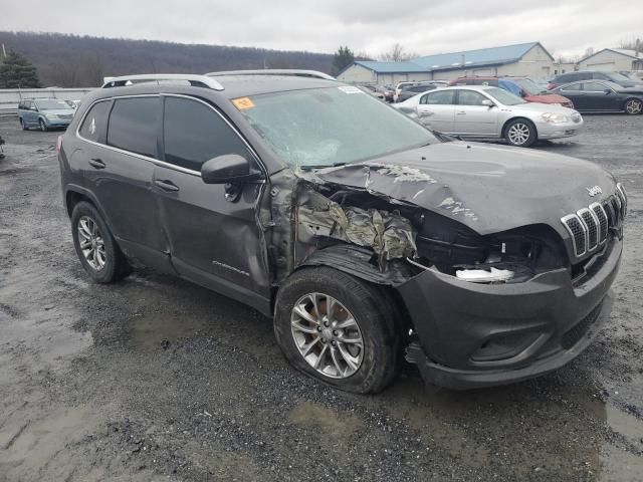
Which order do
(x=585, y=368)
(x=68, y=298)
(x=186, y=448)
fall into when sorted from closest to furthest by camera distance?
(x=186, y=448) < (x=585, y=368) < (x=68, y=298)

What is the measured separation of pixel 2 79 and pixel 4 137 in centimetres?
4014

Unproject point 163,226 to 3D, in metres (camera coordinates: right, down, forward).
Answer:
(-1.20, -0.11, 3.90)

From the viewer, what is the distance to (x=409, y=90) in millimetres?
25969

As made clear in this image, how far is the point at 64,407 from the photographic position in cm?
311

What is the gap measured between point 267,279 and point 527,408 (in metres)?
1.71

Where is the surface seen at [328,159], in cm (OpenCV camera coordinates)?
(4, -53, 337)

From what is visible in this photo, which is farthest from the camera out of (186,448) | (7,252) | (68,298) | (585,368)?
(7,252)

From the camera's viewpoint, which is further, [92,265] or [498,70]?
[498,70]

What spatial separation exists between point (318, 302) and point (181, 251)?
53.2 inches

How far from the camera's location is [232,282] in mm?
3570

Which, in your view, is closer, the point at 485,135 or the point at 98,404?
the point at 98,404

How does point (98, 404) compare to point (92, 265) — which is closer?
point (98, 404)

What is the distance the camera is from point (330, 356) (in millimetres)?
3129

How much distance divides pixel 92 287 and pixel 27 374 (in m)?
1.56

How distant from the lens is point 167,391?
3.21m

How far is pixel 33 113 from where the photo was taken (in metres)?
24.0

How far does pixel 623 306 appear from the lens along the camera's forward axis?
3994mm

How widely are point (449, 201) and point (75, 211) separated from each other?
12.6ft

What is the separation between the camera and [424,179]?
2779mm

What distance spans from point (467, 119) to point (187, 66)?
74.0m

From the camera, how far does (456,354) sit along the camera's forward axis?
2588mm

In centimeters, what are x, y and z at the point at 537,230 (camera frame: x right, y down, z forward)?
(109, -5, 261)
